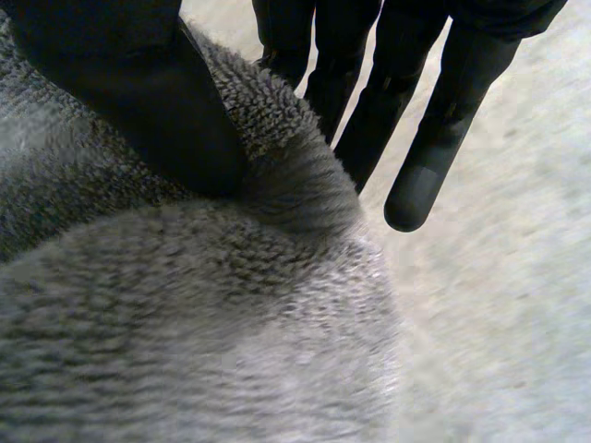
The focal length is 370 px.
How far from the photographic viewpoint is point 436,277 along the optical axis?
1.857 ft

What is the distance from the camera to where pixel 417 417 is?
1.902 feet

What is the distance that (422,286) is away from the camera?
1.875 ft

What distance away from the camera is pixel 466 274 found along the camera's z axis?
0.554m

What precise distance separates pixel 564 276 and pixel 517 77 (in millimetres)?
293

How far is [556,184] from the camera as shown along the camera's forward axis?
1.689ft

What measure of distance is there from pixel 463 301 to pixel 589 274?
17.0 cm

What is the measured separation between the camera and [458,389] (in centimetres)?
56.2

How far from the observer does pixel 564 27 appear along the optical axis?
49.5cm

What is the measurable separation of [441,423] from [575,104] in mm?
512

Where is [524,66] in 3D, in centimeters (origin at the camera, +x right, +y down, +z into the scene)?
(33.3, -21.7, 51.6)

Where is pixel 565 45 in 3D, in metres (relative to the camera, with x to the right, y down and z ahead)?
(0.377, -0.239, 0.498)

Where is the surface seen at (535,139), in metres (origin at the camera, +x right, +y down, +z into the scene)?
(0.350, -0.114, 0.520)

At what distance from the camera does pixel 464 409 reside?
561mm

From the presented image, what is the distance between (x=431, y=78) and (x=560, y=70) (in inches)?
6.67

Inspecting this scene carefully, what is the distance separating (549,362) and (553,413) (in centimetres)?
7.4

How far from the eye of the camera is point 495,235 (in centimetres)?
54.1

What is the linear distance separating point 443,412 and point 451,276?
21.6 centimetres
